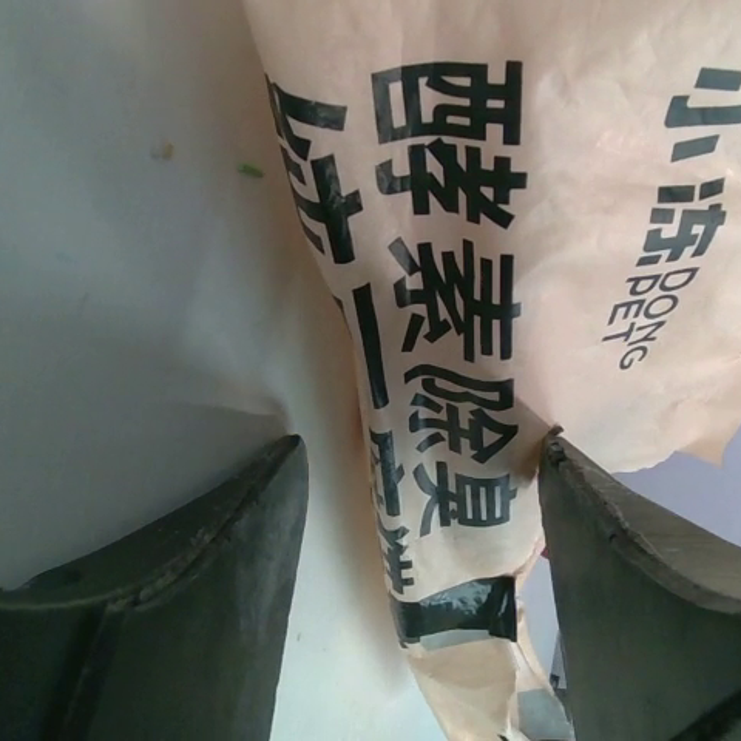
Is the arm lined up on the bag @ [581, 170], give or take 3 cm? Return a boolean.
false

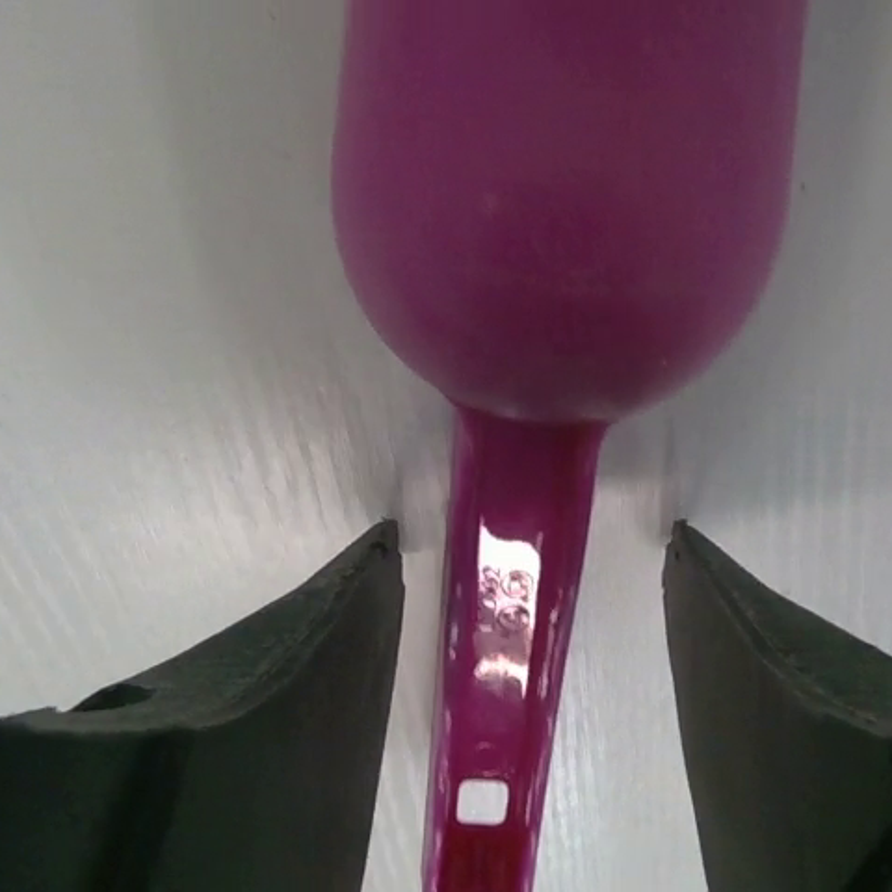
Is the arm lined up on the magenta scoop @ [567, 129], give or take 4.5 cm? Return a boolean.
false

